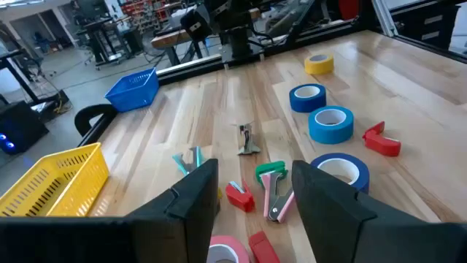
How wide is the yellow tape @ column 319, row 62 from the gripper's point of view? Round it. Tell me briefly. Something like 2 inches.
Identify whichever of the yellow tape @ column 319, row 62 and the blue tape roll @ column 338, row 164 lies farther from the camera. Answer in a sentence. The yellow tape, it's more distant.
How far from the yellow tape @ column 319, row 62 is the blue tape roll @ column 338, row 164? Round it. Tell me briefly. About 12 inches, straight-line.
